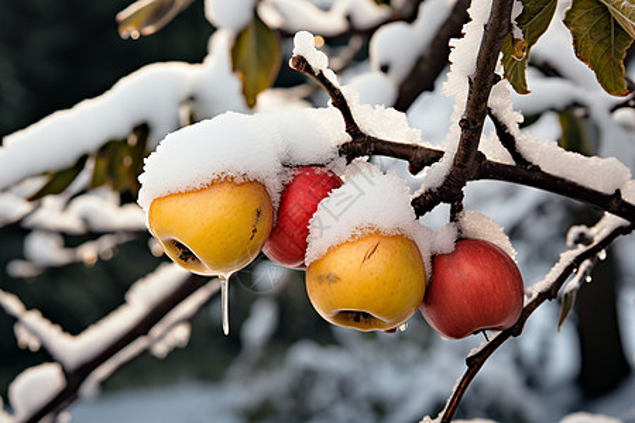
> Does a 4 centimetres opening suffice to grasp the yellow apple at column 213, row 226 across its width?
No
> What is the Euclidean distance between the fruit cluster at column 342, row 247 and the yellow apple at column 213, row 226?
7.7 centimetres
> The red apple at column 298, row 215: how long?
6.3 centimetres
> Along whichever side is longest, how long is the fruit cluster at column 342, row 247?
22.7 centimetres
